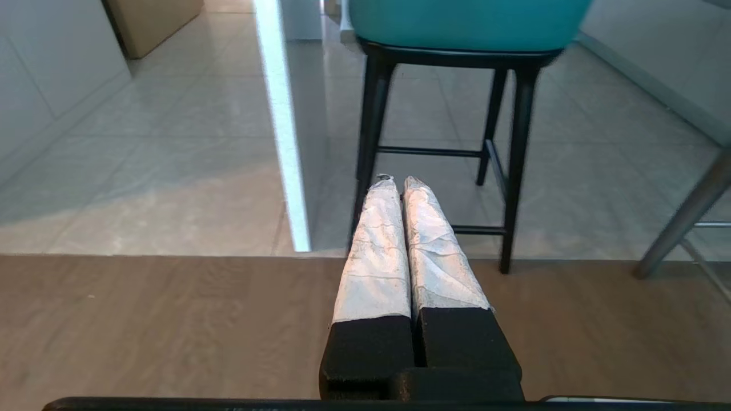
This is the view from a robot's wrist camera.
1. Tell me how far into the scene point <169, 371> sits, measured from the camera. Tell me briefly.
Point <169, 371> has a depth from the camera of 0.77 m.
2. Now determine: point <501, 29> or point <635, 180>, which is farther from the camera? Use a full sentence.
In terms of distance to the camera, between point <501, 29> and point <635, 180> the larger belongs to point <635, 180>.
3. Give me the range from the camera to point <392, 166>. Tell me briefly.
The depth of point <392, 166> is 1.33 m.
4. Compared with point <244, 19>, is point <476, 185> farther from the camera? (yes/no)
No
